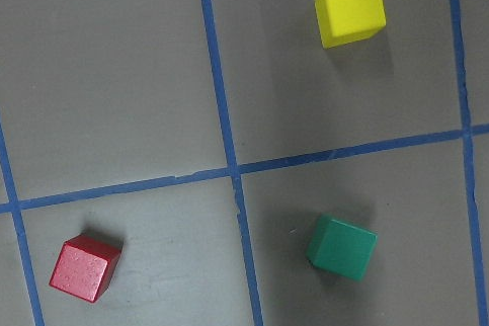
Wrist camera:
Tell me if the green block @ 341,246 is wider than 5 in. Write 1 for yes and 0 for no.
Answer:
0
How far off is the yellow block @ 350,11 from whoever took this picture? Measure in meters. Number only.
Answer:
0.425
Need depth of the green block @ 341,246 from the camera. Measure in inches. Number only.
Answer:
17.7
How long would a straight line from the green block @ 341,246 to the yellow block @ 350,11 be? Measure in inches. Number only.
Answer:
8.5
